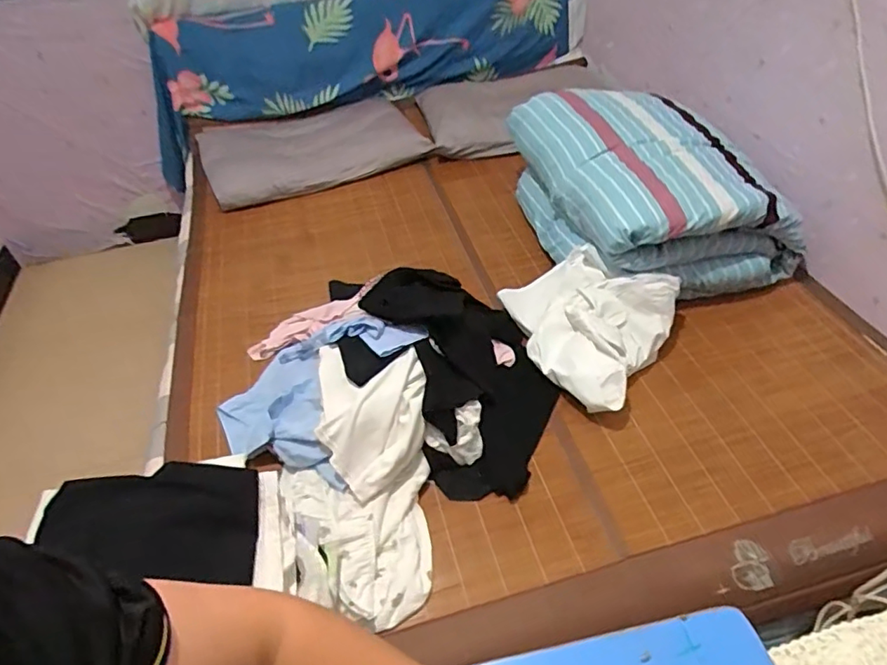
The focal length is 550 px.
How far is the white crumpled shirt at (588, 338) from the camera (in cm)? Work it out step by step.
Opposite edges: (497, 295), (627, 385)
True span ≈ 34.2 cm
Span in the image = √((627 - 497)² + (385 - 295)²) = 158 px
Distance from the camera = focal length × true span / span in the image = 550 × 34.2 / 158 = 119.1 cm
